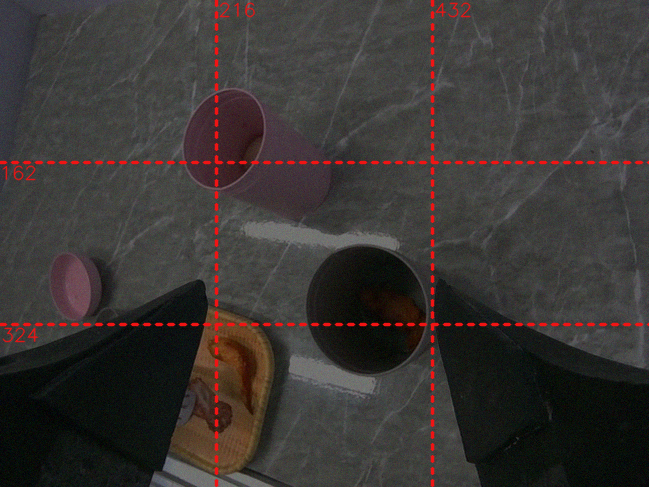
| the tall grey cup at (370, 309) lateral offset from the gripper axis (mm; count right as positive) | 48 |
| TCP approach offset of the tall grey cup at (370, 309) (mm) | 149 |
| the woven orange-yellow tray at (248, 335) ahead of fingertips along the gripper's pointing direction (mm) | 153 |
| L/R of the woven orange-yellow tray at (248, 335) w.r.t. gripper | left |
